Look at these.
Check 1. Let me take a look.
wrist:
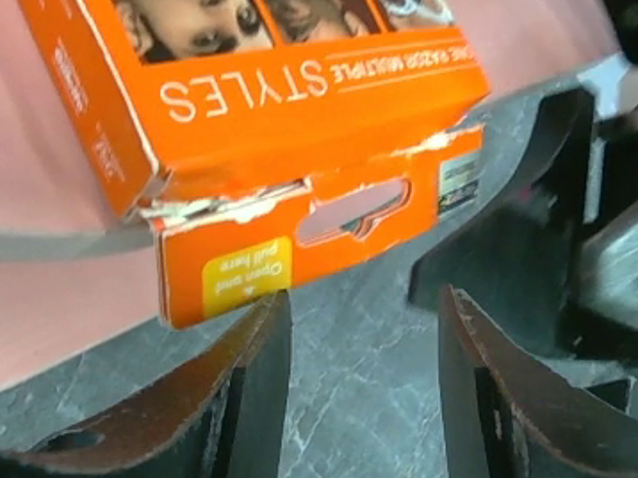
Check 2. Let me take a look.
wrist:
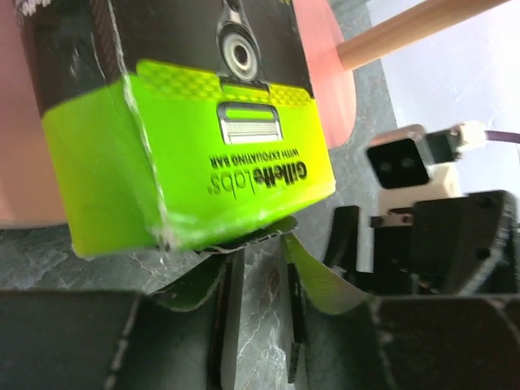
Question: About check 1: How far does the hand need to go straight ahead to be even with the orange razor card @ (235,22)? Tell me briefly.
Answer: Looks like 3.4 cm.

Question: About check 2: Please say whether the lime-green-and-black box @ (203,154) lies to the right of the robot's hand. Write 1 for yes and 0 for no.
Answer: 0

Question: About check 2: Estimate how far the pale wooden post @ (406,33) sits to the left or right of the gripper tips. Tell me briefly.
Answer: Maybe 13.2 cm to the right.

